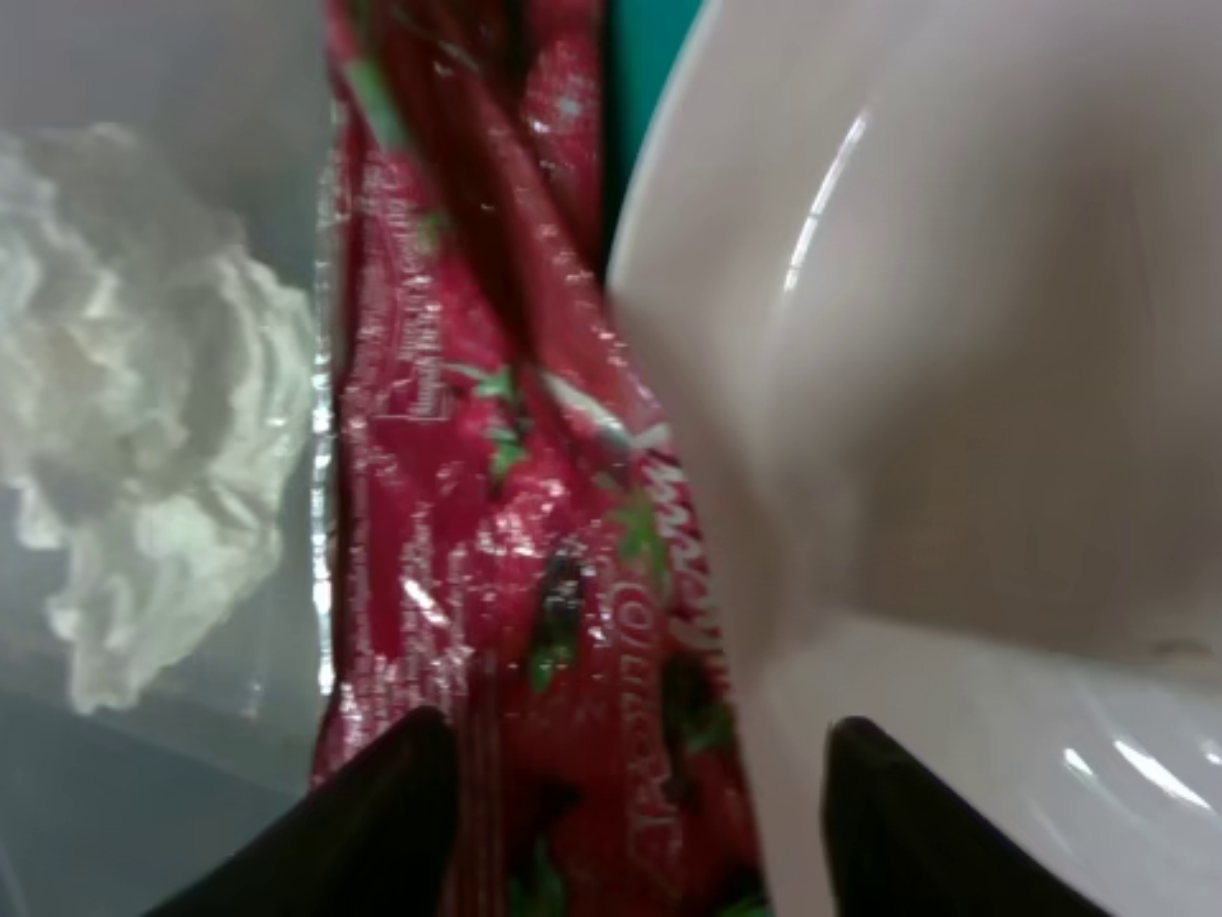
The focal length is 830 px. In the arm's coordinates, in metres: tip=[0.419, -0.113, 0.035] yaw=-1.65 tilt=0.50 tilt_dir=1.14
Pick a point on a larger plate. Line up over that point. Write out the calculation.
Larger plate: at (1034, 263)
Going straight down, the gripper lands at: (636, 754)
Error right in the picture ≈ 0.034 m
Error up in the picture ≈ 0.055 m
Picture right, in the arm's axes = (cos(yaw), sin(yaw)) = (cos(-1.65), sin(-1.65)) = (-0.079, -0.997)
Picture up, in the arm's axes = (-sin(yaw), cos(yaw)) = (0.997, -0.079)
Move = error right × picture right + error up × picture up = 0.034 × (-0.079, -0.997) + 0.055 × (0.997, -0.079) = (0.052, -0.038) m
Goal = tip + move = (0.419, -0.113) + (0.052, -0.038) = (0.471, -0.151) m
Distance to move = √(0.052² + (-0.038)²) = 0.064 m
Lined up before the move (within 0.02 m)? 0.064 ≥ 0.02, so no
